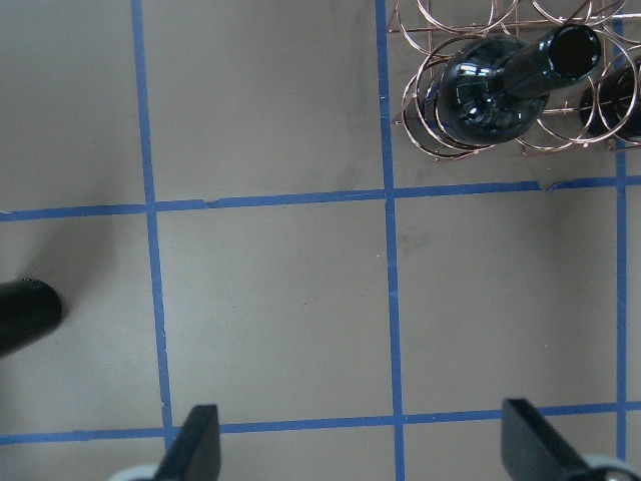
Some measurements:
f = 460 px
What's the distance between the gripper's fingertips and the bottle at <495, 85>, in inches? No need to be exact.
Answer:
9 in
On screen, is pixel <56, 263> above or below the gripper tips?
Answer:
above
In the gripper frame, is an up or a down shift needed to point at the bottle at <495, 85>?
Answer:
up
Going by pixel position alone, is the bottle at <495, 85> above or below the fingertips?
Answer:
above
